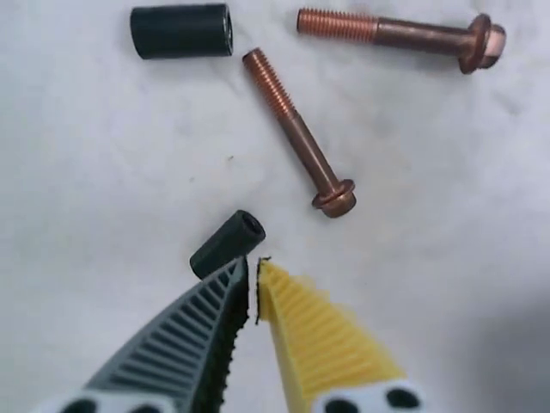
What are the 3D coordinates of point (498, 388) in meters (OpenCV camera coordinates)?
(0.126, 0.101, 0.218)

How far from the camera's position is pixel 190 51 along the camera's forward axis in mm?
146

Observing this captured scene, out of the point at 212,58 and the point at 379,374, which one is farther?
the point at 212,58

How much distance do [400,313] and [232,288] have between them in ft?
0.41

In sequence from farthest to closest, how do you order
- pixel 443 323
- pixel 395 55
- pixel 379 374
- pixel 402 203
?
pixel 443 323 → pixel 402 203 → pixel 395 55 → pixel 379 374

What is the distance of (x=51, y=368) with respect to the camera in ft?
0.71

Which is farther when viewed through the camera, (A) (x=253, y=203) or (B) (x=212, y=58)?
(A) (x=253, y=203)

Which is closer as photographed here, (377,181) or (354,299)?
(377,181)

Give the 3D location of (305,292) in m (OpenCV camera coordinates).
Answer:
(0.008, 0.024, 0.108)

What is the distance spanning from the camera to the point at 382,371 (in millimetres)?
83

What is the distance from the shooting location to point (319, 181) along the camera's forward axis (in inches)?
6.47

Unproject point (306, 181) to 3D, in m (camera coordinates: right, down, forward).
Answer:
(0.014, -0.012, 0.176)

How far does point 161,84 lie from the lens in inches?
6.41

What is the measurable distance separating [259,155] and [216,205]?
3.1 centimetres

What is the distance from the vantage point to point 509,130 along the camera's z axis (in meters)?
0.17

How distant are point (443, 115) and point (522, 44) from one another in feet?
0.13

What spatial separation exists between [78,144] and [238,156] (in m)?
0.07

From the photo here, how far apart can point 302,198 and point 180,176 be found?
57 millimetres

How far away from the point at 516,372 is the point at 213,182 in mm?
194

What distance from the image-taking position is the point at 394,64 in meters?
0.16

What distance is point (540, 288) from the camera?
0.639 ft

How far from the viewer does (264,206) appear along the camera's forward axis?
18.1cm

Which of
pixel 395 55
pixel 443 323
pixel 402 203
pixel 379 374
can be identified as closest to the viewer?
pixel 379 374
